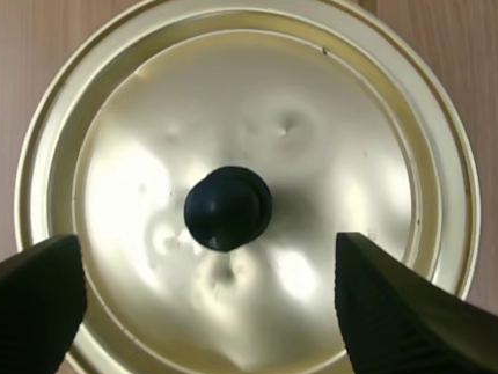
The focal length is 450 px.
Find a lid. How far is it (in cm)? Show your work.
Pixel: (270, 83)
Edge pixels: (16, 197), (477, 194)
Size in the image = √((477 − 16)² + (197 − 194)²) = 461 px
True size ≈ 16.9 cm
Distance from the camera = focal length × true size / size in the image = 450 × 16.9 / 461 = 16.5 cm
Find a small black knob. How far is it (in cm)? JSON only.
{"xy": [229, 205], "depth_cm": 13.8}
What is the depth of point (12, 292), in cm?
8.5
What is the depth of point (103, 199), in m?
0.175
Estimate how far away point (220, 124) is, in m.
0.165
